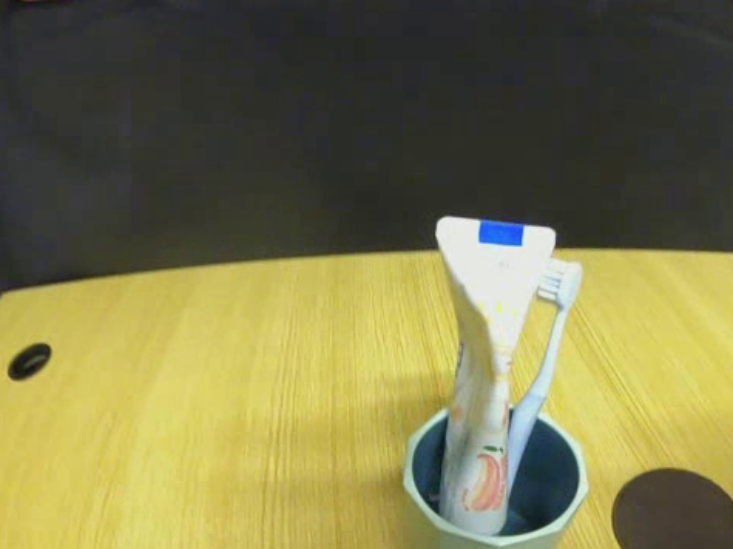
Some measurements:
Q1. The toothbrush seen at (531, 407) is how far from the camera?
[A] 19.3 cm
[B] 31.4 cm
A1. A

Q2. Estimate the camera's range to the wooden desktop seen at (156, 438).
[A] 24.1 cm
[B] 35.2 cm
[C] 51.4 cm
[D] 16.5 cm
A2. B

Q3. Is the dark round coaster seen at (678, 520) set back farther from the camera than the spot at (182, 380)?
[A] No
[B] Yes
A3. A

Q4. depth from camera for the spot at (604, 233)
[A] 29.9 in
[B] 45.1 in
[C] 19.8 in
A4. C

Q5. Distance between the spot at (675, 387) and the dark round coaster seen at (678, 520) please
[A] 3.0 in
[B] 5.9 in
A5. B

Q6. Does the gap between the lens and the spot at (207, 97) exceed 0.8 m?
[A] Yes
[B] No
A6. B

